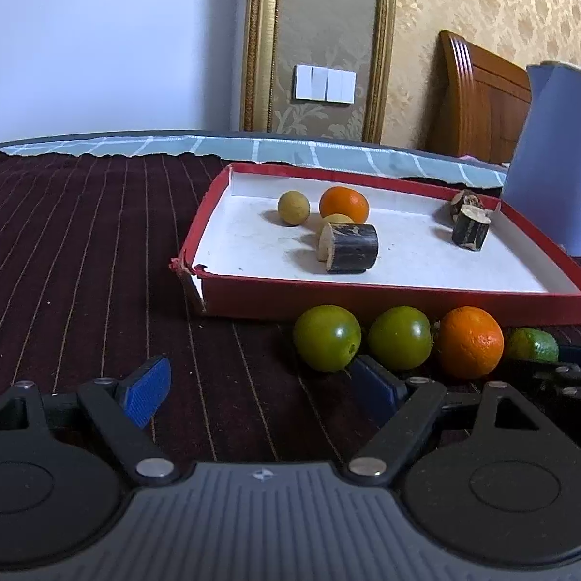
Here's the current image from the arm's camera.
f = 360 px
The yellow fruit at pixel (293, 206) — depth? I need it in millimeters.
~301 mm
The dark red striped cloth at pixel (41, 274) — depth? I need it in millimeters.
~230 mm
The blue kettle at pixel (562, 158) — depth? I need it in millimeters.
~299 mm
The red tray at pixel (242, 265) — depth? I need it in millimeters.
~253 mm
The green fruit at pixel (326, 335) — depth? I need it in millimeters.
~168 mm
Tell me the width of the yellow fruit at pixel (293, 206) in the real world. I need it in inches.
~1.2 in
